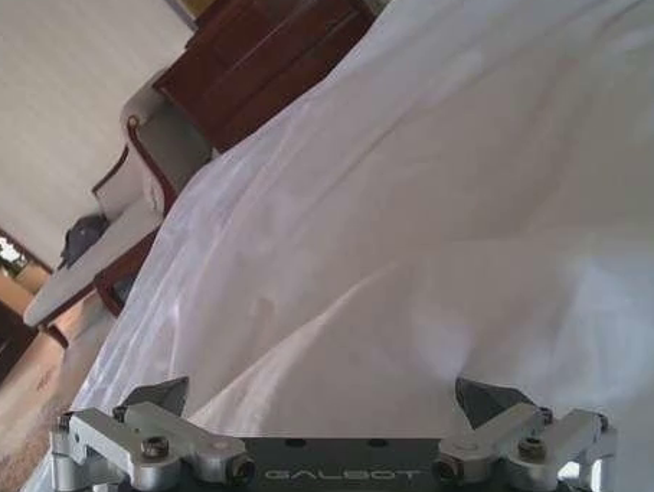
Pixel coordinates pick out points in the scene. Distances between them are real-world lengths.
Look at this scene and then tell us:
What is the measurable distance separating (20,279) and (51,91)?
7.907 ft

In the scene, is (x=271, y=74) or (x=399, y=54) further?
(x=271, y=74)

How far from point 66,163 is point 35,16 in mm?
941

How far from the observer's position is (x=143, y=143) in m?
2.877

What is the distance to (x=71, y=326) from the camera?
4085 millimetres

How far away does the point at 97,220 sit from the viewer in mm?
3816

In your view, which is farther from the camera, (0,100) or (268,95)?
(0,100)

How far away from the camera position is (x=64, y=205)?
390.8cm

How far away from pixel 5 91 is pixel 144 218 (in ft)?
4.197

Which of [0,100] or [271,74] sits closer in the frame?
[271,74]

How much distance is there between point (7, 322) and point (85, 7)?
2782 mm

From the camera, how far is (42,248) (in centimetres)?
413.2

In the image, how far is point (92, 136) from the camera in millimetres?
3599

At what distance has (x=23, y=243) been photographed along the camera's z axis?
411.3cm

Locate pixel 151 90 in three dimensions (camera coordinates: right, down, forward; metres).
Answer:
(-0.920, -0.818, 2.933)

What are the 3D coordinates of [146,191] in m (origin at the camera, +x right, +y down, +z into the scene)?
(-1.041, -0.315, 3.206)

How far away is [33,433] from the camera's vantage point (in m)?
3.010

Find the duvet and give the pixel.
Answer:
[535,196]
